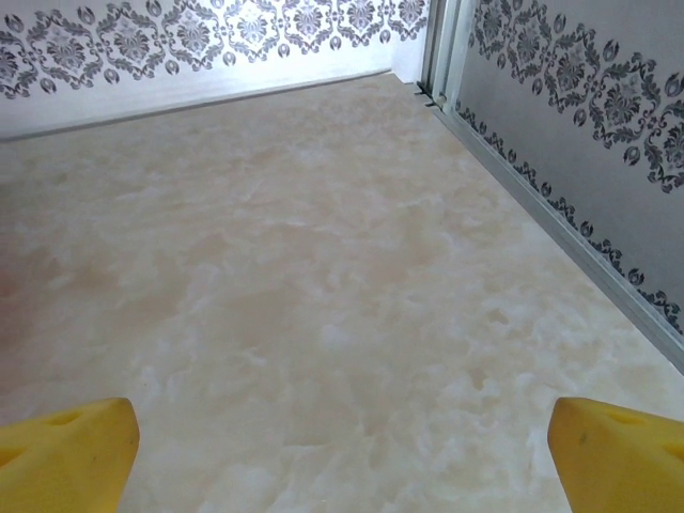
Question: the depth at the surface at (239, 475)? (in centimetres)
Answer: 21.5 cm

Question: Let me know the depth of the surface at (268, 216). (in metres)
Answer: 0.344 m

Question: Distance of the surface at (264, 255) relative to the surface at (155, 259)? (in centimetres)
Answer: 8.2 cm

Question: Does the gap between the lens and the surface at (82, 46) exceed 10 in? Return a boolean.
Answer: True

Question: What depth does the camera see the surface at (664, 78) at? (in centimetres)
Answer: 28.1 cm

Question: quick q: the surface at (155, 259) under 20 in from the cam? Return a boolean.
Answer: True

